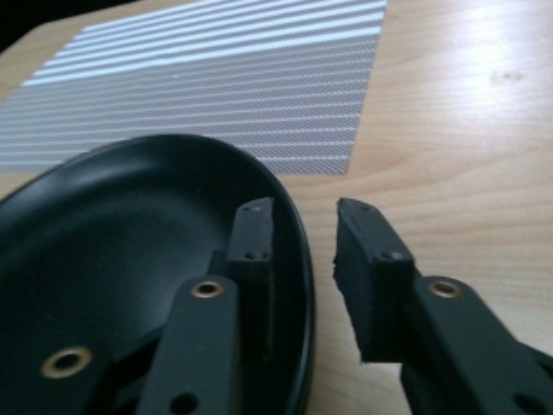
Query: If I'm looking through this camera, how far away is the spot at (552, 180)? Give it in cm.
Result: 17.1 centimeters.
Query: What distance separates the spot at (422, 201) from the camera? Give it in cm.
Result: 18.5 centimeters.
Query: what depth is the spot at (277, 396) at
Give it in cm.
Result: 11.1 centimeters.
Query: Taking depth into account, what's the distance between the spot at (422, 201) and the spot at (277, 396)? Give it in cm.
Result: 11.8 centimeters.
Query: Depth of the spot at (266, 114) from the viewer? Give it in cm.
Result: 27.0 centimeters.
